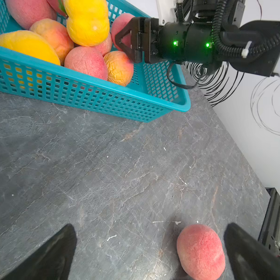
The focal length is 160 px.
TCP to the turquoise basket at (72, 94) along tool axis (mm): 193
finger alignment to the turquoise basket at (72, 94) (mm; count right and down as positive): -123, -39
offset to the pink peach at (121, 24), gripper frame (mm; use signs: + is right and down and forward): -57, -143, 322
